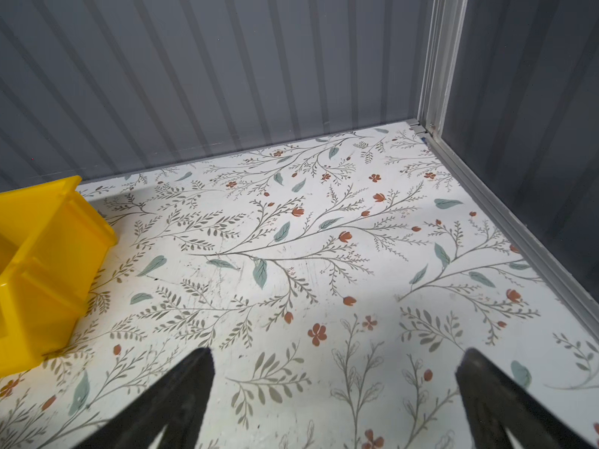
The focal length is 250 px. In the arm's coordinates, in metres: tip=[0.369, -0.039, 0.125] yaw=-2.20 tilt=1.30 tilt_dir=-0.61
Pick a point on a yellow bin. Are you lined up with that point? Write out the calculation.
Yellow bin: pixel (53, 239)
Going straight down, the gripper lands at: (346, 429)
Error right in the picture ≈ -0.264 m
Error up in the picture ≈ 0.127 m
Picture right, in the arm's axes = (cos(yaw), sin(yaw)) = (cos(-2.20), sin(-2.20)) = (-0.589, -0.808)
Picture up, in the arm's axes = (-sin(yaw), cos(yaw)) = (0.808, -0.589)
Move = error right × picture right + error up × picture up = -0.264 × (-0.589, -0.808) + 0.127 × (0.808, -0.589) = (0.258, 0.139) m
New position = tip + move = (0.369, -0.039) + (0.258, 0.139) = (0.627, 0.100) m
Length of the move = √(0.258² + 0.139²) = 0.293 m
Lined up (within 0.02 m)? 0.293 ≥ 0.02, so no
